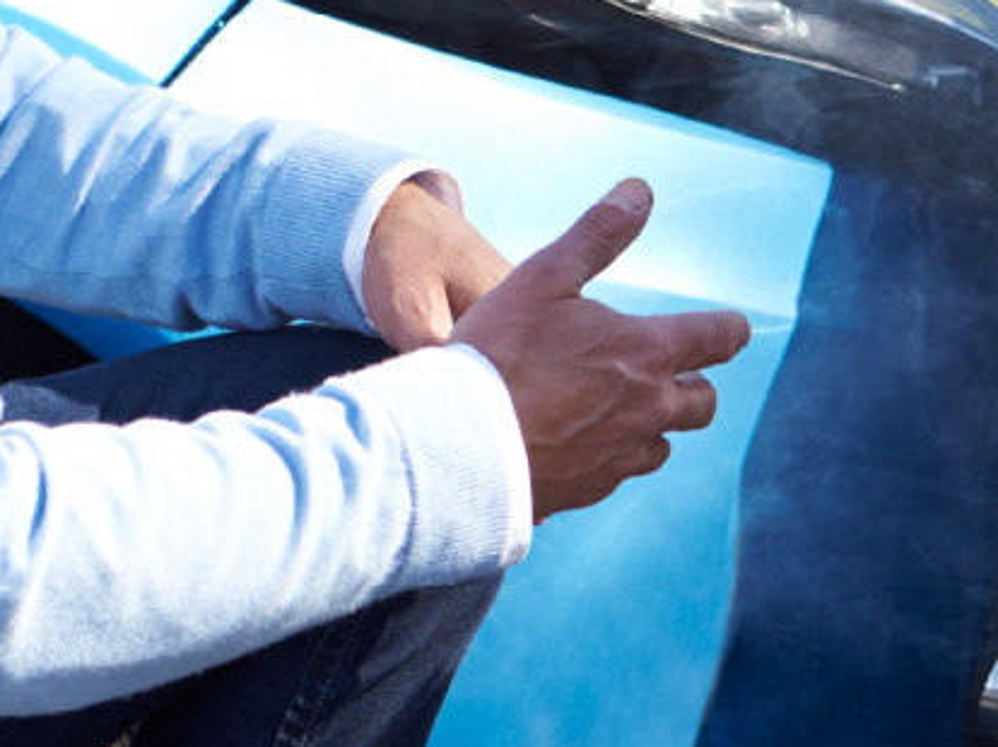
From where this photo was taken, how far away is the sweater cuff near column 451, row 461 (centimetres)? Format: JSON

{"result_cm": 106.5}

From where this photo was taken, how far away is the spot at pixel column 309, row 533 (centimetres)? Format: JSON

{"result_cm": 102.7}

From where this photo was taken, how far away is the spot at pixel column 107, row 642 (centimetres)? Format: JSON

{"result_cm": 101.3}

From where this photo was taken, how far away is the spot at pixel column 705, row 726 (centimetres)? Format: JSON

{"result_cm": 140.5}

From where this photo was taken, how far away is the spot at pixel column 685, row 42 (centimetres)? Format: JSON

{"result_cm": 138.4}

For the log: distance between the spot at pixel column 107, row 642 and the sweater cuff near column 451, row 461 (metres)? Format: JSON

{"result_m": 0.178}

